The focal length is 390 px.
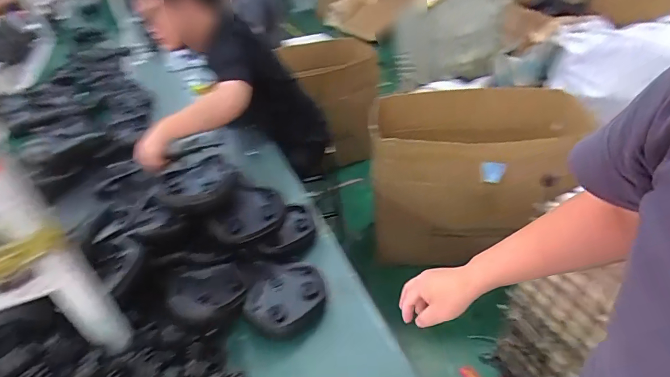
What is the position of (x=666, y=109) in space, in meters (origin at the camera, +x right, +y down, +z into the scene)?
(0.209, -0.050, 0.243)

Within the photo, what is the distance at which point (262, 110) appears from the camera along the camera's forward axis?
1510 millimetres

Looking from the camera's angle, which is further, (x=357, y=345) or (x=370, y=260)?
(x=370, y=260)

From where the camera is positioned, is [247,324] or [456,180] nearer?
[247,324]

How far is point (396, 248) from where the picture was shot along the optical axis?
1.767 m

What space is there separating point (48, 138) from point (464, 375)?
6.029 ft

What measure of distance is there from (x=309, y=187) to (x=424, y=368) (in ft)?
3.801

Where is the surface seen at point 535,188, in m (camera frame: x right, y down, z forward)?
(0.804, 0.001, 1.546)

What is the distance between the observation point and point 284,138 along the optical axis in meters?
1.666

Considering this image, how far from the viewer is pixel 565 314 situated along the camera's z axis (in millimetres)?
977

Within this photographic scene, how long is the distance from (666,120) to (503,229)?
1.549 metres

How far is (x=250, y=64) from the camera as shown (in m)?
1.261

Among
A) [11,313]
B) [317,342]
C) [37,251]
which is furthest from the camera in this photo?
[317,342]

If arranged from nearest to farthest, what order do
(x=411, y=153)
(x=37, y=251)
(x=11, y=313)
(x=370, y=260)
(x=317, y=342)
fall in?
1. (x=37, y=251)
2. (x=11, y=313)
3. (x=317, y=342)
4. (x=411, y=153)
5. (x=370, y=260)

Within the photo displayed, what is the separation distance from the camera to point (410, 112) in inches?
62.75

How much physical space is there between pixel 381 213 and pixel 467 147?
453 millimetres

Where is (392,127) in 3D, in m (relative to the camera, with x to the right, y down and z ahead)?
(0.237, -0.254, 1.607)

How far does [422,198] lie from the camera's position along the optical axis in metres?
1.622

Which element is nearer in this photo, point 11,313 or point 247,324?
point 11,313

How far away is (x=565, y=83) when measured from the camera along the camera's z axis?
158.0 cm

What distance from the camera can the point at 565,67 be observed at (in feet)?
5.214

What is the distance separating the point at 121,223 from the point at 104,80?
126.2 centimetres

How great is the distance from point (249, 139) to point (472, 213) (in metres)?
0.992
